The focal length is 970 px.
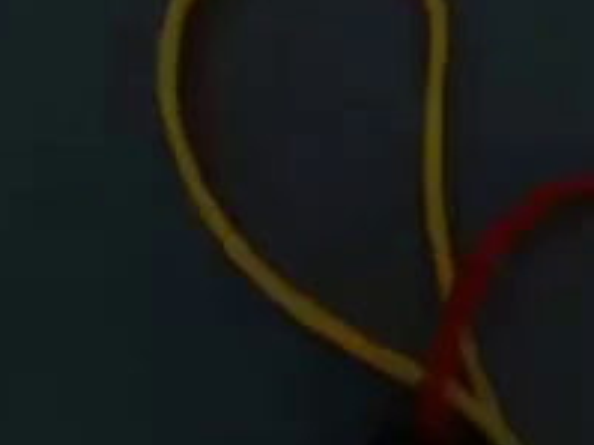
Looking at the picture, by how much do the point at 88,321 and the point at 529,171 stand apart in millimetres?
53

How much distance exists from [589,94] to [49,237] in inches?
2.50

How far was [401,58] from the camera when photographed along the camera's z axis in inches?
4.31

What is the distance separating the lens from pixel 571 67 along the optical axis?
0.112m

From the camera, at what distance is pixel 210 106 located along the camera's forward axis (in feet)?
0.349

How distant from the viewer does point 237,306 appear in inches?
4.29

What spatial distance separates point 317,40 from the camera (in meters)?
0.108

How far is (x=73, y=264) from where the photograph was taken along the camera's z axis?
10.6 centimetres

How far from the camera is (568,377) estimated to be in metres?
0.116

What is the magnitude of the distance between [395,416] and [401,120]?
0.034 m

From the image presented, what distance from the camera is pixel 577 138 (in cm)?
11.3

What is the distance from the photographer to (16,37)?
10.3 cm

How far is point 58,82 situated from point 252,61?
0.021 m

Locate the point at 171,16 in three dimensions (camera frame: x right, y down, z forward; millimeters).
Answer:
(-13, -21, 104)

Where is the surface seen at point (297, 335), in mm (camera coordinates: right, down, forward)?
(0, 13, 110)

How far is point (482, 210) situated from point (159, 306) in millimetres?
38

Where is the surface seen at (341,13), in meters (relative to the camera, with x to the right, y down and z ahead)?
(0.005, -0.023, 0.108)
